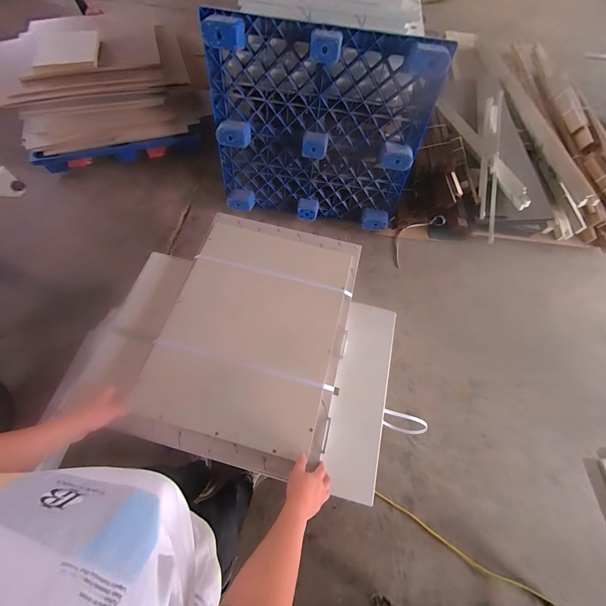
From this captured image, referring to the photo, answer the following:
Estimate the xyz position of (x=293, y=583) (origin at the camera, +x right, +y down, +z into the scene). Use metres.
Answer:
(-0.014, 0.423, 0.407)

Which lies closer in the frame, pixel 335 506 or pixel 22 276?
pixel 335 506

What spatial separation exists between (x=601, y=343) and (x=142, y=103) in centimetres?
321.9

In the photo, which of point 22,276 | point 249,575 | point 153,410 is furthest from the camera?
point 22,276

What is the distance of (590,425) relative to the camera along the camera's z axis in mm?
1345

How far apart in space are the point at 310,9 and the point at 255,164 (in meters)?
0.749

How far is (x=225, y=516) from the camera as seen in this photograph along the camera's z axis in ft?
2.102

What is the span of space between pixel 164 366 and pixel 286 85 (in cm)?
147.2

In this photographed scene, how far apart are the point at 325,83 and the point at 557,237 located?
1.705 m

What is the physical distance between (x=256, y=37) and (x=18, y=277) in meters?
1.949

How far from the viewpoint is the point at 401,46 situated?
1223 mm

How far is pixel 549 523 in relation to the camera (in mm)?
1206

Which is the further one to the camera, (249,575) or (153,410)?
(153,410)

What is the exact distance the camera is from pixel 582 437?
1311mm

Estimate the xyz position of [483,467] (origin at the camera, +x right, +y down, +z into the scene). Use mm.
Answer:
(887, 806, 1324)

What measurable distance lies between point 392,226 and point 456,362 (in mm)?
970

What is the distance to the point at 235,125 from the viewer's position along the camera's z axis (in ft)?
5.122

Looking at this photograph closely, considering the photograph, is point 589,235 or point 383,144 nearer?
point 383,144

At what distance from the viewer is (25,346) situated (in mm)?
1494

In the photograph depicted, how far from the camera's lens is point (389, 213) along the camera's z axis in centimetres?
184.3

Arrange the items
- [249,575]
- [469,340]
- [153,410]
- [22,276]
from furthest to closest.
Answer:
[22,276] → [469,340] → [153,410] → [249,575]

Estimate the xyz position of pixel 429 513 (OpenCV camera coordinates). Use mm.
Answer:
(613, 1023, 1306)

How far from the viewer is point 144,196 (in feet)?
6.162
